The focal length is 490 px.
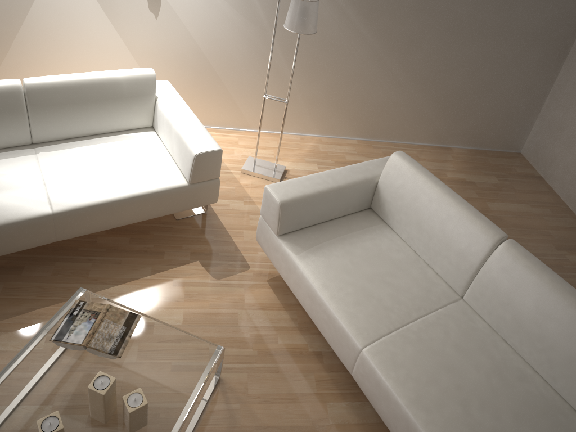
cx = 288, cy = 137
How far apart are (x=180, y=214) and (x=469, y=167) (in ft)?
7.92

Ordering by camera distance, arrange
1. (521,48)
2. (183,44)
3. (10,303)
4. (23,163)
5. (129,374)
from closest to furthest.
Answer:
(129,374)
(10,303)
(23,163)
(183,44)
(521,48)

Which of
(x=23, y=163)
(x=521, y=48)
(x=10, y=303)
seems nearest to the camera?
(x=10, y=303)

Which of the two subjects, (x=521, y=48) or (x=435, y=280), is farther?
(x=521, y=48)

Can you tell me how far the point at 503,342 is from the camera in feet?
6.97

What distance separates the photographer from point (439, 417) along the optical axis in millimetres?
1797

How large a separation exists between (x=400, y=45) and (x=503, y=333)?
2.25 m

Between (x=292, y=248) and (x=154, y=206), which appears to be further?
(x=154, y=206)

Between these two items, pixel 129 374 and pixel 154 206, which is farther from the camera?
pixel 154 206

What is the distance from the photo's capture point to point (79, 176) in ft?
8.50

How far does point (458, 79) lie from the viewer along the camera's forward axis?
3.97 metres

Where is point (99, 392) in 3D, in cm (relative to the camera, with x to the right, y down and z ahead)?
(-63, 85, 164)

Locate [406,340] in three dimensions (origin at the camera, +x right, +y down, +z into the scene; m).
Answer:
(0.49, 0.85, 2.05)

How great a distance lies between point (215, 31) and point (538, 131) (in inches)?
112

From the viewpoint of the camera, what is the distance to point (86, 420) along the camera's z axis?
1732mm

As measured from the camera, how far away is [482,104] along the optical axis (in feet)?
13.5

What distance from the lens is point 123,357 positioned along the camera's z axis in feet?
6.39

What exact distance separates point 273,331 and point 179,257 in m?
0.68

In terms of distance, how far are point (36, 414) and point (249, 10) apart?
2.64 m

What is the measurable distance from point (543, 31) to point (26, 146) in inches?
146

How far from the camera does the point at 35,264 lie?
8.42 feet

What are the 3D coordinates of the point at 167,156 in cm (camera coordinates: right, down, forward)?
(-70, 11, 289)

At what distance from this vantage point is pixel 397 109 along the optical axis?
4067 mm
